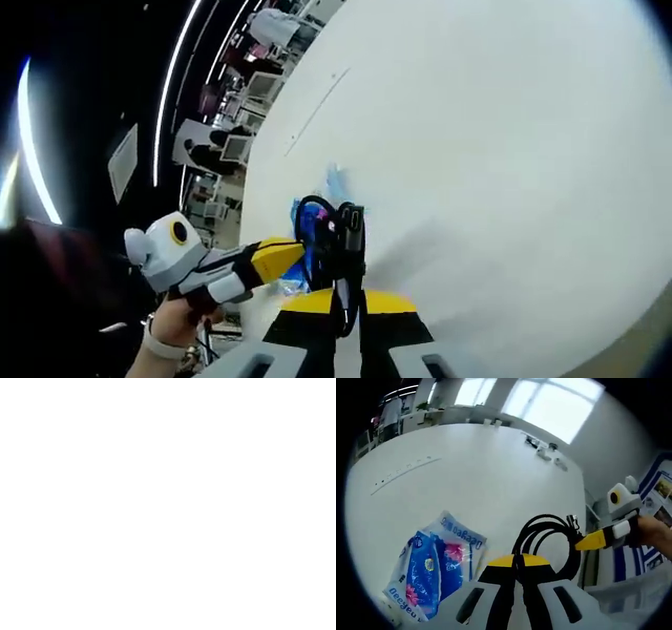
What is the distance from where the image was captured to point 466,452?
0.382m

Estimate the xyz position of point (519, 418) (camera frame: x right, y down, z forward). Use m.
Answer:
(0.095, -1.867, 1.792)

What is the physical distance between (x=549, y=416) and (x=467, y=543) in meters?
2.383

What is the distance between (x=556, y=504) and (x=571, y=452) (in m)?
1.916

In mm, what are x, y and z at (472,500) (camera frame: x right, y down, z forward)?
(-99, -16, 249)

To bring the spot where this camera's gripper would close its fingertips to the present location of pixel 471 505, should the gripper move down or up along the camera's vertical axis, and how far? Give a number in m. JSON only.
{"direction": "up", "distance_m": 0.054}

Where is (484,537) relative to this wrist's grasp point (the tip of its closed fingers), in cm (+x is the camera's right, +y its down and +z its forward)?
(-4.8, -0.1, 4.9)

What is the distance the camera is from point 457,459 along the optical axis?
1.089 feet

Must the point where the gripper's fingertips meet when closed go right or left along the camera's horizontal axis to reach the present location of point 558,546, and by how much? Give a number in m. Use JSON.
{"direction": "right", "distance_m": 0.116}

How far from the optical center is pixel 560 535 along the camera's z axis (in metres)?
0.289

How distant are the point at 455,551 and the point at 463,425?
97.8cm

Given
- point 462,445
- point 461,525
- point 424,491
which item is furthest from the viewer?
point 462,445

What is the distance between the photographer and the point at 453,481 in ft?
0.857

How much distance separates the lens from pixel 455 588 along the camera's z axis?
0.107m

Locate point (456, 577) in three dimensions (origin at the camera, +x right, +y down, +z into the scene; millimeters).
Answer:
(-85, 100, 120)

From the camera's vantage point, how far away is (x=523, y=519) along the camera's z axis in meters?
0.275

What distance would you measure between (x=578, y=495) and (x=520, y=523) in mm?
457

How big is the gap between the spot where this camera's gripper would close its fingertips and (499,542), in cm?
9.2

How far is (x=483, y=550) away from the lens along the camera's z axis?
0.609 ft

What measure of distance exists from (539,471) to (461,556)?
19.28 inches

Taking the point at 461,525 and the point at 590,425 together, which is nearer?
the point at 461,525

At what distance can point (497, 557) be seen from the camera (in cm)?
18.8

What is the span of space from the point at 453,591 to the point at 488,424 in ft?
4.065

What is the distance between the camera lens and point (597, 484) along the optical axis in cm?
173.5

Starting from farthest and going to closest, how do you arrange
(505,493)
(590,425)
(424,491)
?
(590,425) > (505,493) > (424,491)

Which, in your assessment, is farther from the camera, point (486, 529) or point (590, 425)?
point (590, 425)

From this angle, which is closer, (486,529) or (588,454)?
(486,529)
